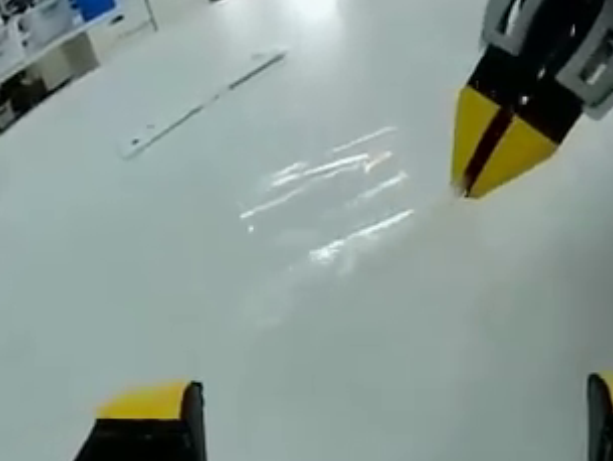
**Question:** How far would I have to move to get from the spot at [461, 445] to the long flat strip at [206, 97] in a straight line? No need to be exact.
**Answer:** Approximately 0.54 meters

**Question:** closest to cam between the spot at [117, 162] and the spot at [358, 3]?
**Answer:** The spot at [117, 162]

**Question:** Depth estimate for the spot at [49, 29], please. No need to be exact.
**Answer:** Approximately 1.90 meters

